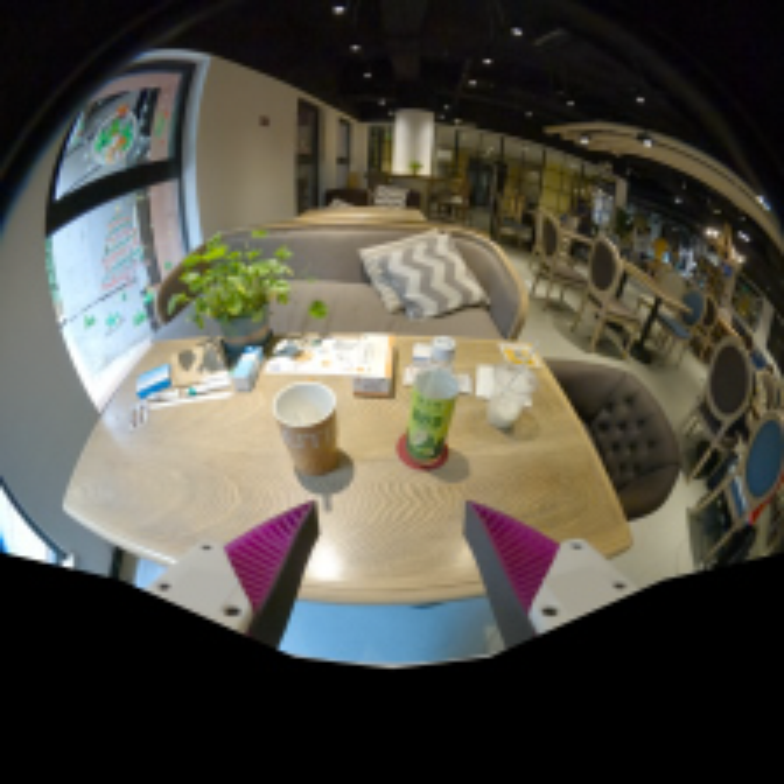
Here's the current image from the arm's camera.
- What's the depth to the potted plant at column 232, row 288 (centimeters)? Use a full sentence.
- The potted plant at column 232, row 288 is at a depth of 57 centimeters.
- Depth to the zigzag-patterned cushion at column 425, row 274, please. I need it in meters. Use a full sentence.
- Measured from the camera, the zigzag-patterned cushion at column 425, row 274 is 1.32 meters away.
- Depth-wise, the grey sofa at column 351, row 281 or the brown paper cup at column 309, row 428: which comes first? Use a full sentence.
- In this photo, of the grey sofa at column 351, row 281 and the brown paper cup at column 309, row 428, the one closer to the camera is the brown paper cup.
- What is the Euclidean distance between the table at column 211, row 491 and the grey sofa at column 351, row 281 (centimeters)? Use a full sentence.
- The distance separating the table at column 211, row 491 and the grey sofa at column 351, row 281 is roughly 140 centimeters.
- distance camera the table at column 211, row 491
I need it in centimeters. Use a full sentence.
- Looking through the camera, the table at column 211, row 491 is about 42 centimeters away.
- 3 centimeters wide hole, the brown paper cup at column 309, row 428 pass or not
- No
